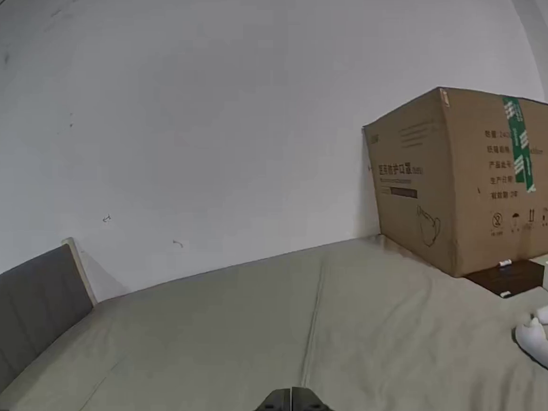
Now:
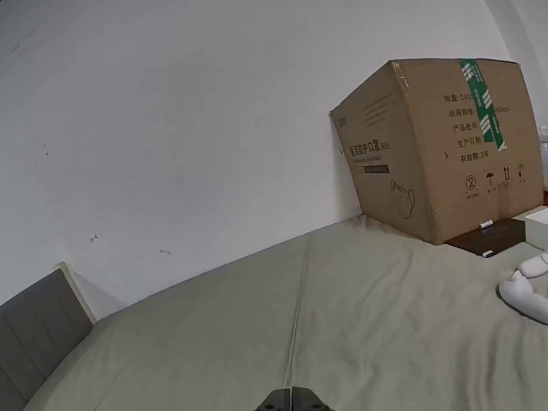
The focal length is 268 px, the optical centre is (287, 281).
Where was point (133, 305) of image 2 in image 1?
[137, 291]
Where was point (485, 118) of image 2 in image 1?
[520, 158]
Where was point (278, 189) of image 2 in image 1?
[301, 197]
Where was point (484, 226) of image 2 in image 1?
[502, 265]
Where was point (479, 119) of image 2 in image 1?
[514, 158]
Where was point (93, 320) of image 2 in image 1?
[94, 301]
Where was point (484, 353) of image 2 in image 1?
[496, 396]
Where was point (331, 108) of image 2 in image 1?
[365, 123]
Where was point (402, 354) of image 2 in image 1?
[418, 387]
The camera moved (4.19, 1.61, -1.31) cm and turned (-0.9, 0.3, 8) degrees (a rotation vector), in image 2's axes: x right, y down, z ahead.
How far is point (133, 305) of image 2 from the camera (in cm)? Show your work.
Same point in image 1: (137, 291)
Lens distortion: too large to triangulate
Estimated depth ≈ 120.8 cm
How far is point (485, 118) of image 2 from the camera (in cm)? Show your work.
Same point in image 1: (520, 158)
Lens distortion: too large to triangulate
Estimated depth ≈ 51.8 cm
